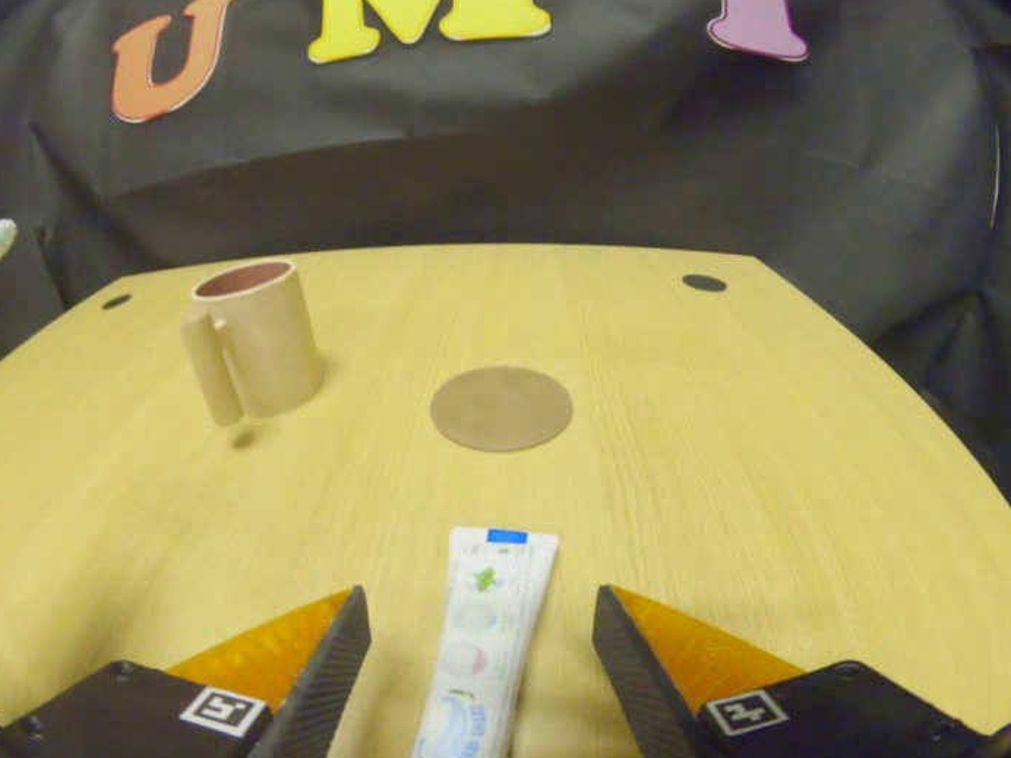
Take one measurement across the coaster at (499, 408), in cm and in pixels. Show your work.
Real size: about 8.5 cm
Edges: (430, 408), (572, 408)
Size in the image = 572 - 430 = 142 px
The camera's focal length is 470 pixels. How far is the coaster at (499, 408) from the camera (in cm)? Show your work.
Distance from the camera = focal length * real size / size in the image = 470 * 8.5 / 142 = 28.1 cm
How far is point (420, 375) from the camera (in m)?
0.32
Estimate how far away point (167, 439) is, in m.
0.27
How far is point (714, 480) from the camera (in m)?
0.22
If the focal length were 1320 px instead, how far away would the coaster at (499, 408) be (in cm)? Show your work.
Distance from the camera = focal length * real size / size in the image = 1320 * 8.5 / 142 = 79.0 cm
